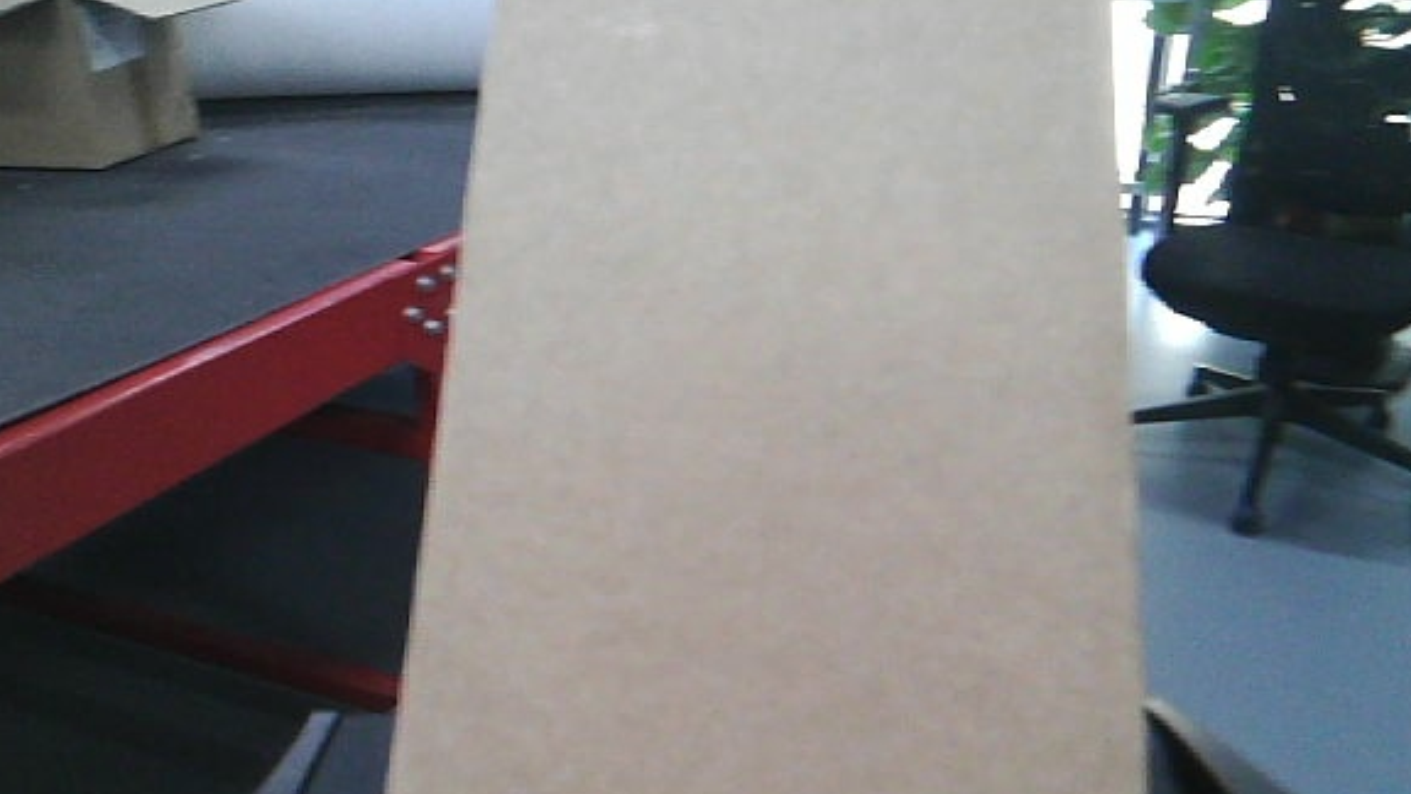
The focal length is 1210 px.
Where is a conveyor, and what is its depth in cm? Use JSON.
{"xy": [162, 278], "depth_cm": 127.1}
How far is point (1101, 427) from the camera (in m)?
0.083
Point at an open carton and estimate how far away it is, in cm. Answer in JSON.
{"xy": [62, 57], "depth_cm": 165.5}
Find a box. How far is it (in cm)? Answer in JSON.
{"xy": [772, 474], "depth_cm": 8.3}
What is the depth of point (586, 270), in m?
0.087
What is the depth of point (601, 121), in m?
0.090
